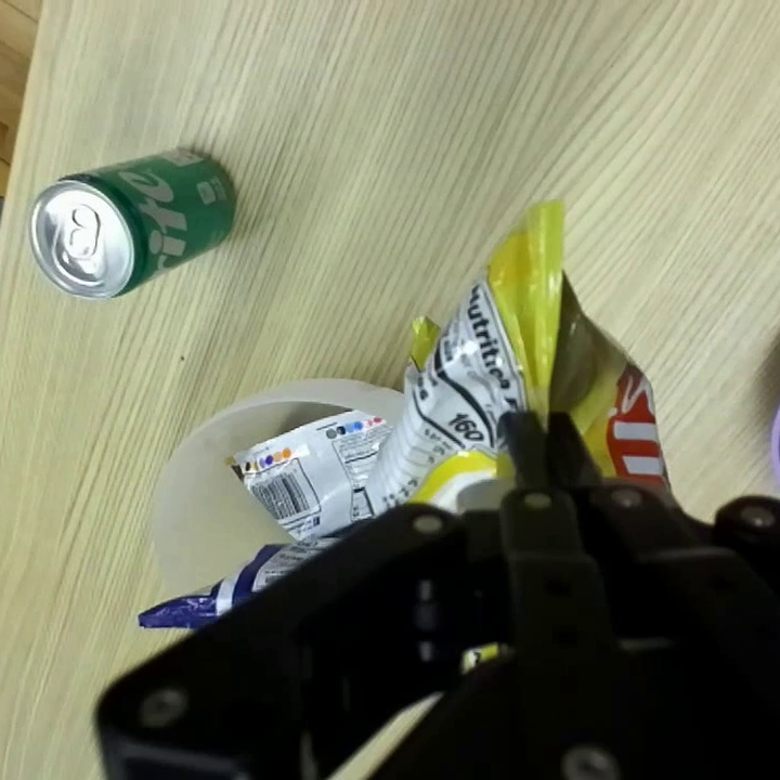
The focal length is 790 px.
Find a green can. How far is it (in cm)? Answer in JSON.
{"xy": [129, 218], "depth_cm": 34.8}
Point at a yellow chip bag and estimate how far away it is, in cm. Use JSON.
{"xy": [519, 355], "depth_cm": 16.6}
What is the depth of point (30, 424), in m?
0.54
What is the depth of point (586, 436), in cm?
16.7
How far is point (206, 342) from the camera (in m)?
0.48
